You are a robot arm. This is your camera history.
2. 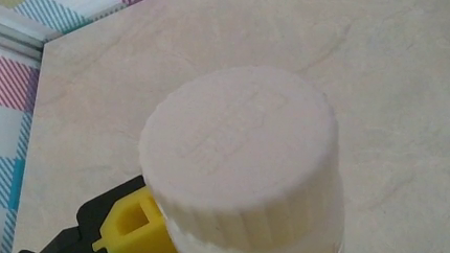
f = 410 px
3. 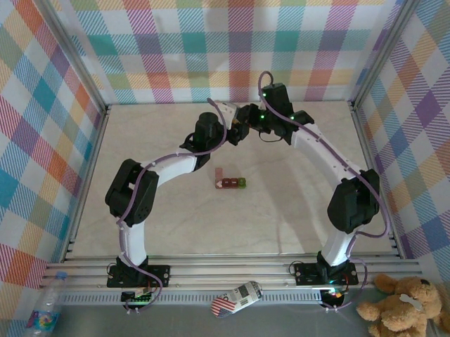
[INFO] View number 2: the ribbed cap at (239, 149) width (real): 3.8 cm
